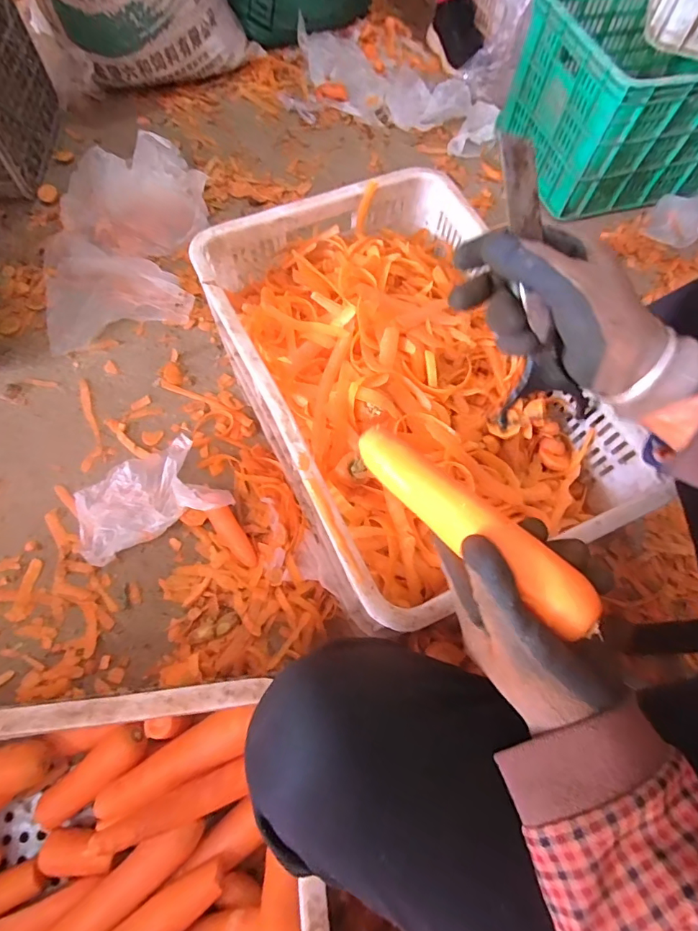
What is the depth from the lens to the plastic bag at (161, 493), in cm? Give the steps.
Opposite edges: (84, 558), (227, 491)
True span parallel to the image plane ≈ 23.8 cm
Apparent span = sqrt((227 - 84)^2 + (558 - 491)^2) = 158 px
Focal length ≈ 460 px
Distance from the camera = focal length * true span / apparent span = 460 * 23.8 / 158 = 69.3 cm
